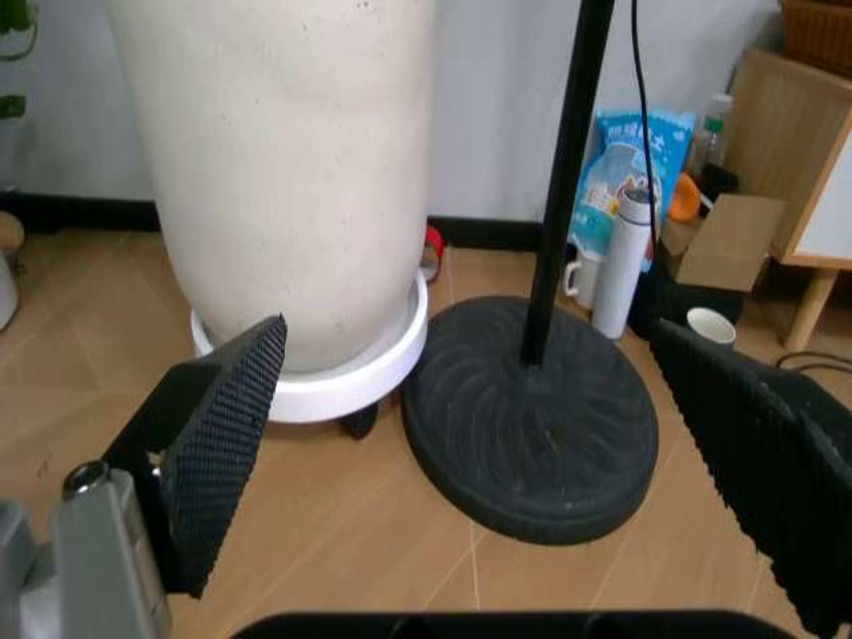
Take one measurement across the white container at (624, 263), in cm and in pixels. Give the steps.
Actual span: about 6.4 cm
Edges: (606, 259), (640, 268)
Apparent span = sqrt((640 - 606)^2 + (268 - 259)^2) = 35 px
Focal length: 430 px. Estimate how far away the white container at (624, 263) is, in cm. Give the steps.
Depth = focal length * actual span / apparent span = 430 * 6.4 / 35 = 78.6 cm
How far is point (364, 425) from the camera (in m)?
0.681
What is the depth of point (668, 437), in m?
0.726
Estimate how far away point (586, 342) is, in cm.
78.5
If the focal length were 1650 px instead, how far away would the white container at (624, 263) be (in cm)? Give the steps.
Depth = focal length * actual span / apparent span = 1650 * 6.4 / 35 = 301.7 cm
